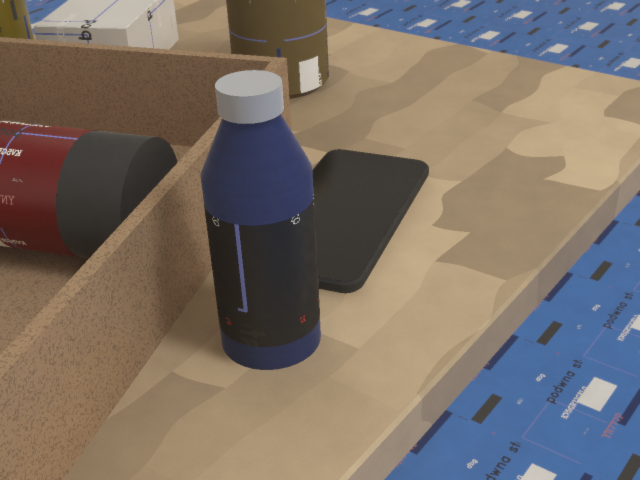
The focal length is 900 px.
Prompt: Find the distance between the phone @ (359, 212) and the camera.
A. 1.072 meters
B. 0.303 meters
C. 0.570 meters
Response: C

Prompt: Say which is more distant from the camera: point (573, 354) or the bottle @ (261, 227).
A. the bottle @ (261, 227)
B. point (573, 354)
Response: B

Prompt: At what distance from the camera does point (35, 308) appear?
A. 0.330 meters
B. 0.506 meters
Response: B

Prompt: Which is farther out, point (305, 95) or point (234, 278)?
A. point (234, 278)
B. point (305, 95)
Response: B

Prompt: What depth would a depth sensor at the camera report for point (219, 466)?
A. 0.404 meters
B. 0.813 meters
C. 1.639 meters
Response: A

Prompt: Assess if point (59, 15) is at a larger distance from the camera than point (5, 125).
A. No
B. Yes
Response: B

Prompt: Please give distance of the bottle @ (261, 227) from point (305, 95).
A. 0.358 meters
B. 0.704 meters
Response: A

